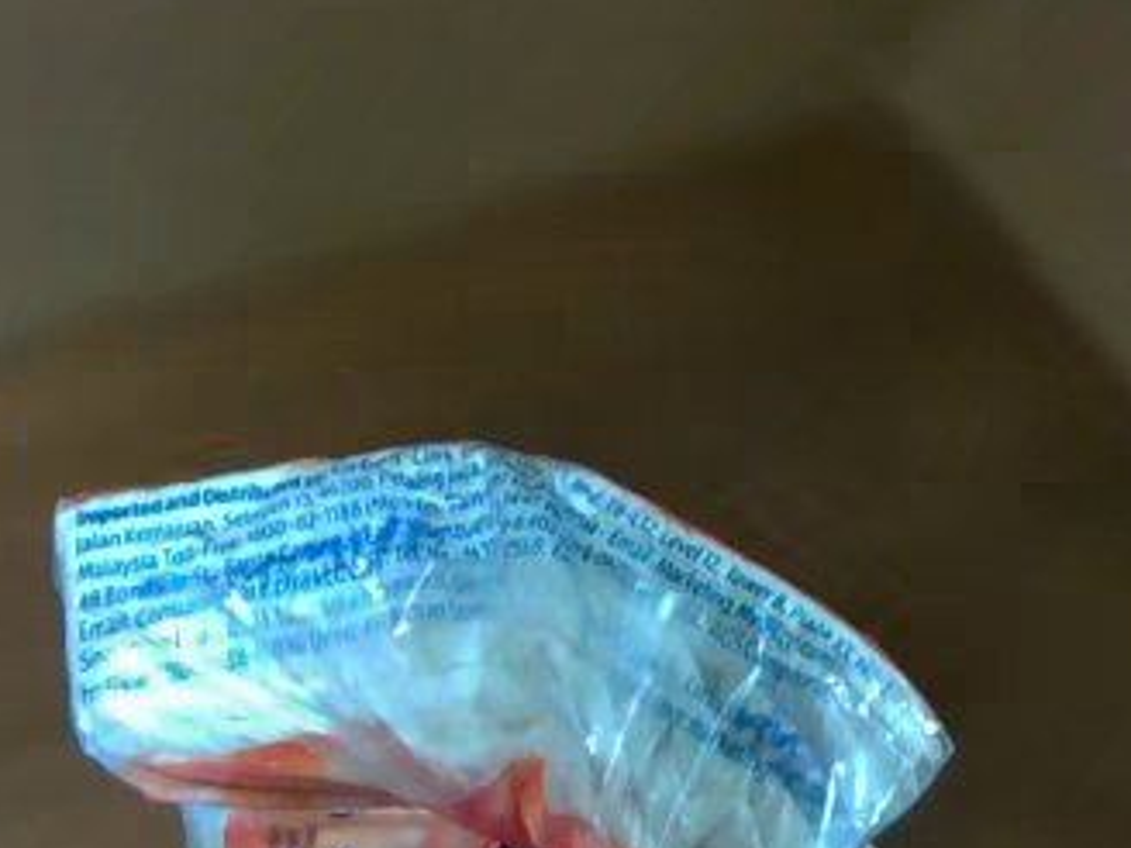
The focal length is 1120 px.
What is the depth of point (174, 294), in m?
0.353
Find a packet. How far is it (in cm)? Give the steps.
Position in the image: (425, 660)
Endpoints: (64, 587), (872, 833)
Apparent size = √((872 − 64)² + (833 − 587)²) = 845 px
True size ≈ 6.3 cm
Distance = focal length × true size ÷ apparent size = 1120 × 6.3 ÷ 845 = 8.4 cm
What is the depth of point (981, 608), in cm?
45.9
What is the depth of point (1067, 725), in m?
0.443
